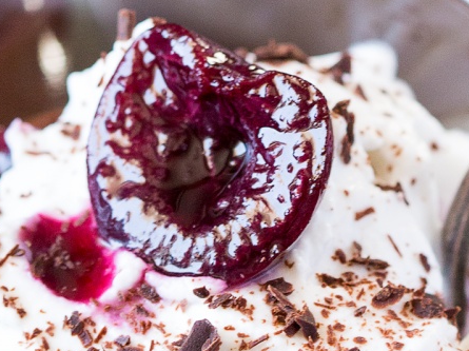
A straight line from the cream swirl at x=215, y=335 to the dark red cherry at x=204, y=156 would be 0.02 m long.
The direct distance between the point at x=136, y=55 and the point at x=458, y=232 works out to 0.04 m.
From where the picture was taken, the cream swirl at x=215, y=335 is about 0.23 m away.
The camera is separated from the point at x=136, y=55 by 0.24 m.
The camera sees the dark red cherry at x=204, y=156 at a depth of 0.24 m.
